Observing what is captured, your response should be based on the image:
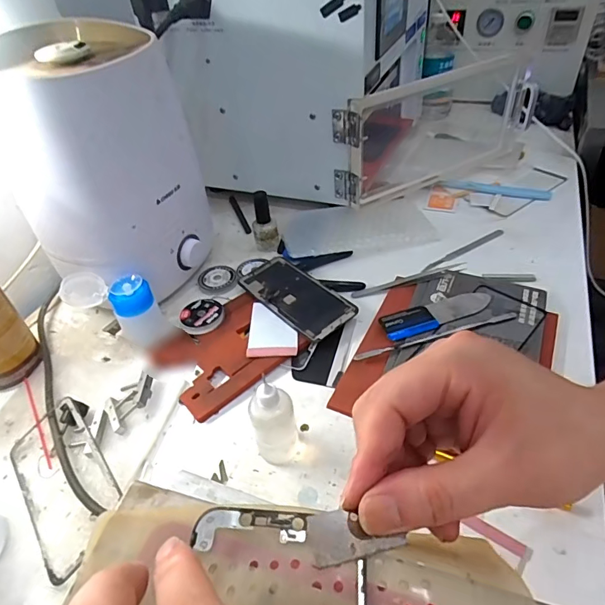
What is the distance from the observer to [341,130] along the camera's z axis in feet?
1.75

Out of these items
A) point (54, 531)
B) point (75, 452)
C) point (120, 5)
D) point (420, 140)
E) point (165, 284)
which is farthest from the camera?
point (420, 140)

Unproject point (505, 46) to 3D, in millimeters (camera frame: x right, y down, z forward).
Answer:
(372, -468, 806)

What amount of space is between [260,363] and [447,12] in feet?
2.27

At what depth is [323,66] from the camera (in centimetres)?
49.0

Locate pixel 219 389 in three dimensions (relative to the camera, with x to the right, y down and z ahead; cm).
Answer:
(-7.8, 8.1, 41.2)

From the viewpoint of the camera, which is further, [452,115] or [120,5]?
[452,115]

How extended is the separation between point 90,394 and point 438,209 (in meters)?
0.49

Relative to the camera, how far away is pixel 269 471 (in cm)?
36.0

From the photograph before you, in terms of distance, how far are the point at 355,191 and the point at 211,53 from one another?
24.5 centimetres

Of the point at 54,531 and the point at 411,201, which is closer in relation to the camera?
the point at 54,531

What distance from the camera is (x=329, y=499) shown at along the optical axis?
0.34 meters

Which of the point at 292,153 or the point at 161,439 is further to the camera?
the point at 292,153

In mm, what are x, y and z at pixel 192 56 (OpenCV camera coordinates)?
(-137, -307, 546)

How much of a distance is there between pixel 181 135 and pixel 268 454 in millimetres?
330

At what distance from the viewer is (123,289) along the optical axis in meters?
0.44

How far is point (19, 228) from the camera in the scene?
48.6 centimetres

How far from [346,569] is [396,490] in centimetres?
3.5

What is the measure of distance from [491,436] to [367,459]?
5.0cm

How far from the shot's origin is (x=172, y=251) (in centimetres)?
48.6

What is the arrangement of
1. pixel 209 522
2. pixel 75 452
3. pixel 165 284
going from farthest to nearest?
1. pixel 165 284
2. pixel 75 452
3. pixel 209 522

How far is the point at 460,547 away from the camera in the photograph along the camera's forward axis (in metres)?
0.18

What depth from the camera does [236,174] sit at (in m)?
0.64
